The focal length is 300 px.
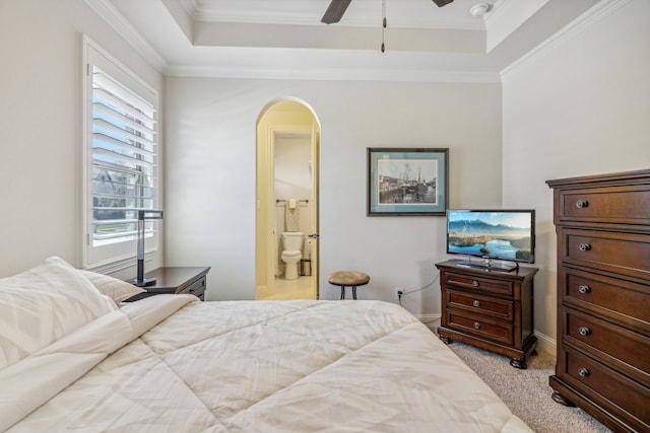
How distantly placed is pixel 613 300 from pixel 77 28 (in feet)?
11.7

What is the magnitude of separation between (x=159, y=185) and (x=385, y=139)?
91.9 inches

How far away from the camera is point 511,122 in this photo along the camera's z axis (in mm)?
3105

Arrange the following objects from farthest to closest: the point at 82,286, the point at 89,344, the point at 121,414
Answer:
1. the point at 82,286
2. the point at 89,344
3. the point at 121,414

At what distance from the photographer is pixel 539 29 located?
7.93 feet

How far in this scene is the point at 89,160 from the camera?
1982 millimetres

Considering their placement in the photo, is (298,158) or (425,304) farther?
(298,158)

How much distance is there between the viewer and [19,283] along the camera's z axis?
113cm

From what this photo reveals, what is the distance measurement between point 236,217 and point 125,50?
165cm

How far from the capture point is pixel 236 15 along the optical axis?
8.53ft

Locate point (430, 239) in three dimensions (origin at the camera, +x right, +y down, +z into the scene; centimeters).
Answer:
(112, 25, 320)

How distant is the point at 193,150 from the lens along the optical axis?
9.97 feet

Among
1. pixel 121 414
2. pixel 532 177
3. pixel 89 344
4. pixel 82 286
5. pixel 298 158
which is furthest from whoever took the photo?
pixel 298 158

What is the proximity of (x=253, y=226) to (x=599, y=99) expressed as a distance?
3037 millimetres

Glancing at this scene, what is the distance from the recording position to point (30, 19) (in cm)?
157

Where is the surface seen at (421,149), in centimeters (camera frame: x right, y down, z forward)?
(102, -71, 315)

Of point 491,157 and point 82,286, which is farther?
point 491,157

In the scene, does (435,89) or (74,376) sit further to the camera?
(435,89)

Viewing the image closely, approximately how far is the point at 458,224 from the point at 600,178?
1227 mm

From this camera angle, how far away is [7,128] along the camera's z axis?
146 centimetres

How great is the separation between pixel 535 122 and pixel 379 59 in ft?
5.16

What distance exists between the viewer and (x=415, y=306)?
3.21m

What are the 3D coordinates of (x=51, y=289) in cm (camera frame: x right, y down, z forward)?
(-105, 28, 114)
